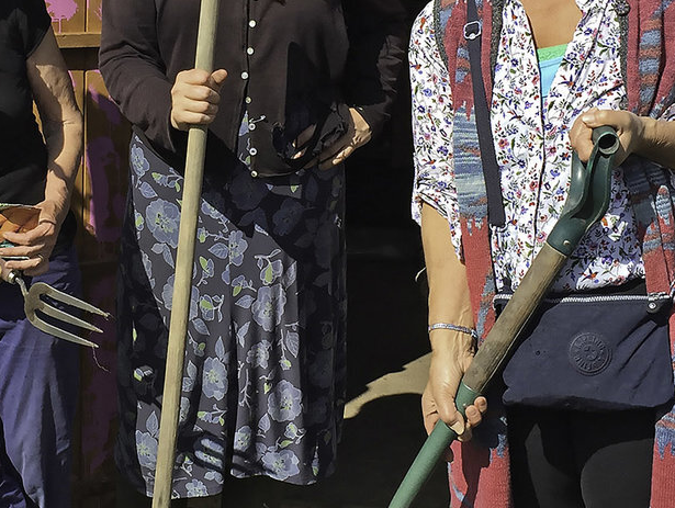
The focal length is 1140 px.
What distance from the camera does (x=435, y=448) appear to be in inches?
97.5

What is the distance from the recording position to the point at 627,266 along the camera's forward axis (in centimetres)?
241

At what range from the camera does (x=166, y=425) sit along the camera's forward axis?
106 inches

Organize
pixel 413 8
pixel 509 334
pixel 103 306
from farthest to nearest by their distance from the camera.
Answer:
1. pixel 413 8
2. pixel 103 306
3. pixel 509 334

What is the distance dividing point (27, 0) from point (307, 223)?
36.6 inches

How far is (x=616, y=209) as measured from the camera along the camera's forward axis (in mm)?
2392

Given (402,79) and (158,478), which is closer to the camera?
(158,478)

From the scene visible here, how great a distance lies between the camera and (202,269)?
301 cm

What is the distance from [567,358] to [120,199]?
1.89 metres

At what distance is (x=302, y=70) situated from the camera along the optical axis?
2.93 m

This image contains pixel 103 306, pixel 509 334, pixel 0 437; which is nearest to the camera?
pixel 509 334

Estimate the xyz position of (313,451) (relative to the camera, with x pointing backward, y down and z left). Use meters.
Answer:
(-3.19, 0.54, 0.07)

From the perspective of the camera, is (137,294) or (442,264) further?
(137,294)

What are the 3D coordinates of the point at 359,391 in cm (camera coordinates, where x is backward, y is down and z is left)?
(-529, 62, -9)

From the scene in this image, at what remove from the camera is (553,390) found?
244 centimetres

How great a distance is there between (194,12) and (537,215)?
104 cm

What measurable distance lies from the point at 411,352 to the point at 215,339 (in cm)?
285

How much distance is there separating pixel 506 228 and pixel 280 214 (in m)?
0.73

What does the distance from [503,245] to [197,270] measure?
2.96 feet

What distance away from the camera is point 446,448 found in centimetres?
255

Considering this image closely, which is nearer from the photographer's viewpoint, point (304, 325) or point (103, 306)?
point (304, 325)

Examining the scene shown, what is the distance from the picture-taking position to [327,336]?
10.4ft

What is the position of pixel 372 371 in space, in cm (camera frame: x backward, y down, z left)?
(-552, 55, -15)
